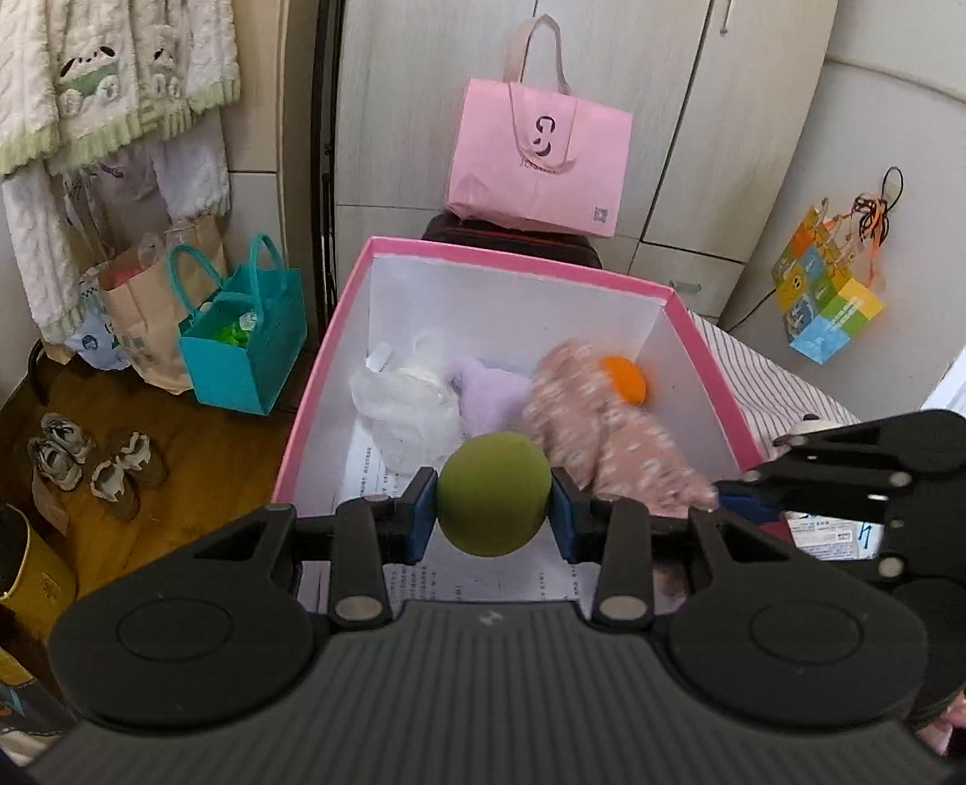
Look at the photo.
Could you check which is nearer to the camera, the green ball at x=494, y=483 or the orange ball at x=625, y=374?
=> green ball
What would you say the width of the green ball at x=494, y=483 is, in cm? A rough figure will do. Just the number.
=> 3
